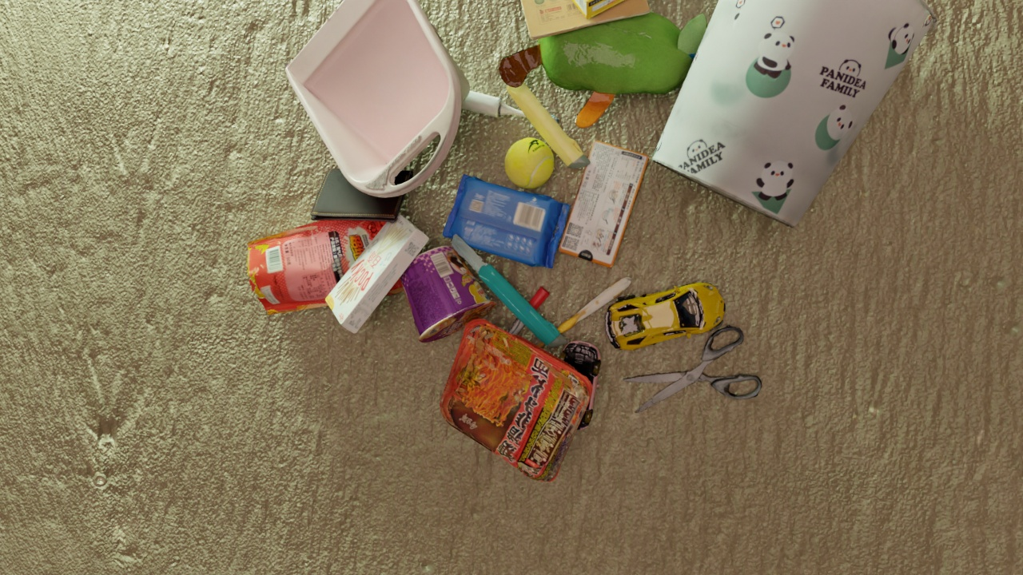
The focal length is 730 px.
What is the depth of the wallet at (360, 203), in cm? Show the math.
Edges: (316, 199), (403, 199)
Physical span ~ 11.9 cm
Span in the image = 403 - 316 = 87 px
Distance from the camera = focal length * physical span / span in the image = 730 * 11.9 / 87 = 99.9 cm
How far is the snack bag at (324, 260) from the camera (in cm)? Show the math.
Edges: (248, 243), (387, 222)
Physical span ~ 19.5 cm
Span in the image = sqrt((387 - 248)**2 + (243 - 222)**2) = 141 px
Distance from the camera = focal length * physical span / span in the image = 730 * 19.5 / 141 = 101.0 cm
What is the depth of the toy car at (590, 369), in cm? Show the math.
Edges: (569, 342), (589, 424)
Physical span ~ 11.2 cm
Span in the image = sqrt((589 - 569)**2 + (424 - 342)**2) = 84 px
Distance from the camera = focal length * physical span / span in the image = 730 * 11.2 / 84 = 97.3 cm
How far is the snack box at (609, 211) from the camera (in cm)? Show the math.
Edges: (622, 148), (585, 260)
Physical span ~ 15.5 cm
Span in the image = sqrt((622 - 585)**2 + (260 - 148)**2) = 118 px
Distance from the camera = focal length * physical span / span in the image = 730 * 15.5 / 118 = 95.9 cm
